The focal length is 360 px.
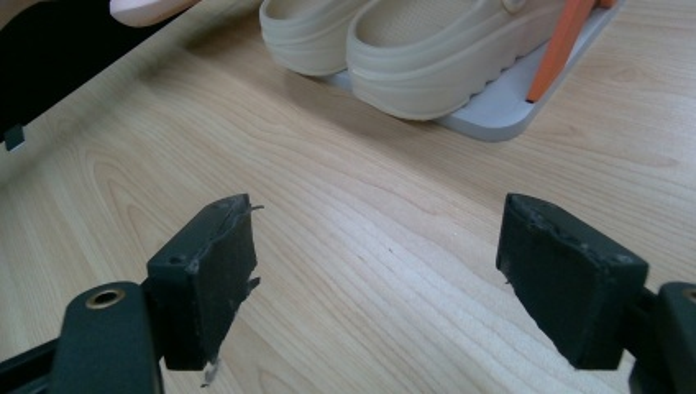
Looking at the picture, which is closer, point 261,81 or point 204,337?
point 204,337

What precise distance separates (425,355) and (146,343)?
14.4cm

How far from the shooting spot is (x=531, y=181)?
0.206 meters

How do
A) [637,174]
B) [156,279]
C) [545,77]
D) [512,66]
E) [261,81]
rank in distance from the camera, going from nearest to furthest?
[156,279]
[637,174]
[545,77]
[512,66]
[261,81]

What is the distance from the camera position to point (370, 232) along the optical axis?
216 millimetres

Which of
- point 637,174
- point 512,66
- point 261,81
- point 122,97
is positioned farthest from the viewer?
point 122,97

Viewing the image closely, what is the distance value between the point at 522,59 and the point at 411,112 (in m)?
0.095

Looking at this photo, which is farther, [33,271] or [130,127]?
[130,127]

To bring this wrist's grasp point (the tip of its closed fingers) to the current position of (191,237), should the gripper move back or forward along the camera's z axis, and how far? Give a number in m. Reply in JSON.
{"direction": "back", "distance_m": 0.037}

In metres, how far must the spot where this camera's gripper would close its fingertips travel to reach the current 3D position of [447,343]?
0.094

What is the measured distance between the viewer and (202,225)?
3.19 inches

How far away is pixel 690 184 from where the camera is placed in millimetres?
181

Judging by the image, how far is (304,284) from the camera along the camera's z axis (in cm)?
20.8

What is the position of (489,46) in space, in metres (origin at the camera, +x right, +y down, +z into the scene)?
(0.087, -0.091, 0.216)

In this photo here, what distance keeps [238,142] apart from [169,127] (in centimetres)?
9.1

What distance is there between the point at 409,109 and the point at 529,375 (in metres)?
0.155

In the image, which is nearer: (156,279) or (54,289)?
(156,279)

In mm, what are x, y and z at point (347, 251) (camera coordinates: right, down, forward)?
(0, 33, 212)

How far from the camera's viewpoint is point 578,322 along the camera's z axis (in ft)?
0.233

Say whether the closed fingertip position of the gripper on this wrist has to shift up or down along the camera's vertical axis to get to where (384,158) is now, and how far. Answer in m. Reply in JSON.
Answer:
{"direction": "up", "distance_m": 0.033}

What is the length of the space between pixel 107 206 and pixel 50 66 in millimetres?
288

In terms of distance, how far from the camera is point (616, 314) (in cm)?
6.7

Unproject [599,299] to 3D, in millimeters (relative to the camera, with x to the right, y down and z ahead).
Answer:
(47, 19, 66)

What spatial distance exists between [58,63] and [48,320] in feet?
1.204

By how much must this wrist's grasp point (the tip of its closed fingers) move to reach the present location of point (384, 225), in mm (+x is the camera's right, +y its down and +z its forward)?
(14, 11, 103)

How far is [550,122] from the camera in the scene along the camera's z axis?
22.6cm

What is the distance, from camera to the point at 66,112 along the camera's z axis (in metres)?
0.415
